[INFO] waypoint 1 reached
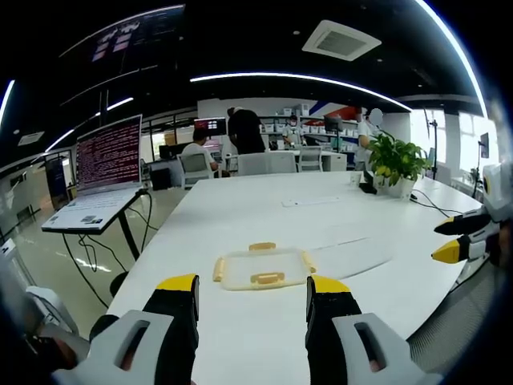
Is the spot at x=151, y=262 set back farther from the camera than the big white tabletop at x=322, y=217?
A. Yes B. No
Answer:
B
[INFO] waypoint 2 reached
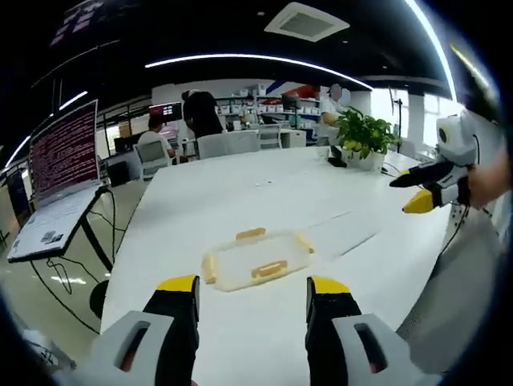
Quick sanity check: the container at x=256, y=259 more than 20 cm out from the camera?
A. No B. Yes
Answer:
B
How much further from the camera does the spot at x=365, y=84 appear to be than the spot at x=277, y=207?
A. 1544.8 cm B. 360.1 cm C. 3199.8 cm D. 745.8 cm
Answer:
B
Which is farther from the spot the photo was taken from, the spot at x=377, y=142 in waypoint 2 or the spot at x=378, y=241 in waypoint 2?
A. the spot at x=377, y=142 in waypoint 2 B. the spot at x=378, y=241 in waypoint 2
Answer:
A
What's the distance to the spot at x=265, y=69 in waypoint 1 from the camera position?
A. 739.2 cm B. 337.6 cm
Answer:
B
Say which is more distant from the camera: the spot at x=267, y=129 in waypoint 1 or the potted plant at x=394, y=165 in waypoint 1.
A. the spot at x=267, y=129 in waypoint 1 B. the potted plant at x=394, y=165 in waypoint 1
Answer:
A
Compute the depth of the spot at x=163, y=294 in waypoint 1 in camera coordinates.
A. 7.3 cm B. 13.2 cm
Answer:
A
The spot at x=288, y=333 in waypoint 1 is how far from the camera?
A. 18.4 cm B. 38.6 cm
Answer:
A
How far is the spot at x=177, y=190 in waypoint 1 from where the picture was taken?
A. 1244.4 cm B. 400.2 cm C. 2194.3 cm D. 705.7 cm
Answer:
B
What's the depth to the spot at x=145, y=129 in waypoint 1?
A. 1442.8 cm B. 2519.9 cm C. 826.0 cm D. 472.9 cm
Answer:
D
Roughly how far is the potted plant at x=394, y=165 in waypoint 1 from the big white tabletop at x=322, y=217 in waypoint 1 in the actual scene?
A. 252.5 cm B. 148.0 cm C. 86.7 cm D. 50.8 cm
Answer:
D
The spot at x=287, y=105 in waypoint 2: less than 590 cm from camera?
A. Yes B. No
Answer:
A
